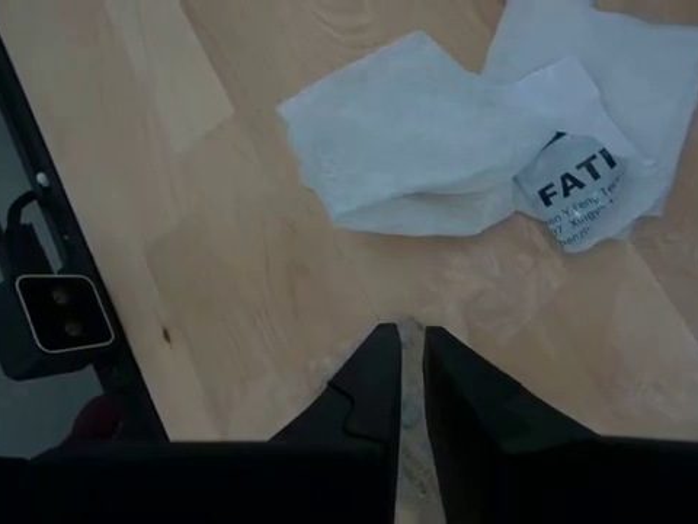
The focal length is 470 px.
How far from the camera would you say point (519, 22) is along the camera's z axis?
0.22 meters

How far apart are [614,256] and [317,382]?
0.15 meters

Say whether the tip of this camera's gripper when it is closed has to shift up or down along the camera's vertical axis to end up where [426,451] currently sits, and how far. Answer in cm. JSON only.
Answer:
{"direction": "down", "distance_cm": 6.5}

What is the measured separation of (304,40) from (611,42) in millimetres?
146

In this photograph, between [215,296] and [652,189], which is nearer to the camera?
[652,189]

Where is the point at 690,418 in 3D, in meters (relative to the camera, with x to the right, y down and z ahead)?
(0.139, 0.064, 0.187)

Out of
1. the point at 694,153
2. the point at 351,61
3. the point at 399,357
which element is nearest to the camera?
the point at 399,357

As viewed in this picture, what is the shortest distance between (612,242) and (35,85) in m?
0.34

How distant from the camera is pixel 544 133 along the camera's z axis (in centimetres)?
20.3

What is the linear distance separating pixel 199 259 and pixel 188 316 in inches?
1.23

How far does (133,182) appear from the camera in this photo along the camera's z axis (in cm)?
27.3

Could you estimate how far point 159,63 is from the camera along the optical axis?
273 millimetres

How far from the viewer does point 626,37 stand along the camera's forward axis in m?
0.20

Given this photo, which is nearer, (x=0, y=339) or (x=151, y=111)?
(x=0, y=339)

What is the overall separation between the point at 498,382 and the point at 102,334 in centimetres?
23.6

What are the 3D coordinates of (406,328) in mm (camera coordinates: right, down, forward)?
(27, 31, 222)

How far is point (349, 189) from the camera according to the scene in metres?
0.21

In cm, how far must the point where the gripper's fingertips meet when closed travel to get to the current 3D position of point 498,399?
4.2

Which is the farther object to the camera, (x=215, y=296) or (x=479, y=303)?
(x=215, y=296)

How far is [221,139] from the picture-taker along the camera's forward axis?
258 millimetres

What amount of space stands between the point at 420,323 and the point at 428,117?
0.311ft

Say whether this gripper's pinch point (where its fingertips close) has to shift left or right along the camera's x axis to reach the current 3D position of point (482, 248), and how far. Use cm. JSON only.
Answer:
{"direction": "right", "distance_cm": 4.8}

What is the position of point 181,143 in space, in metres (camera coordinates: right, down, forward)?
(-0.093, -0.066, 0.265)

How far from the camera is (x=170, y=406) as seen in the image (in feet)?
0.84

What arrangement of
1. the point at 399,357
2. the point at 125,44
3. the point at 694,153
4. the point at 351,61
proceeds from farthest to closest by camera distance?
1. the point at 125,44
2. the point at 351,61
3. the point at 694,153
4. the point at 399,357

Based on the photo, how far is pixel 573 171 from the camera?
0.642 feet

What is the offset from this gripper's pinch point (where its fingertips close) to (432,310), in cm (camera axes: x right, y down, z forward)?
(2.6, 0.3, 11.1)
